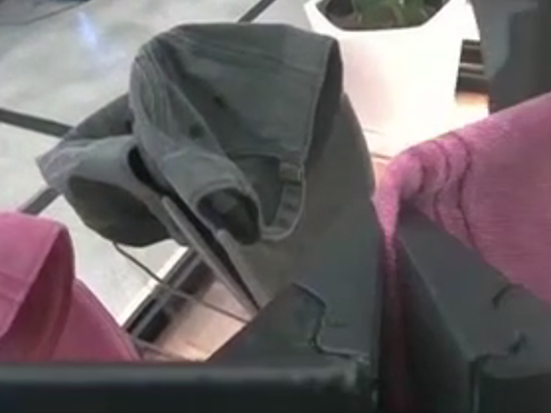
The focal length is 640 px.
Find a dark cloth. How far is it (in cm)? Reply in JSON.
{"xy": [228, 137], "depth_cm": 47.1}
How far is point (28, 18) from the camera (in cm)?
331.8
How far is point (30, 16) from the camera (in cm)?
333.6
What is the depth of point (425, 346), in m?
0.08
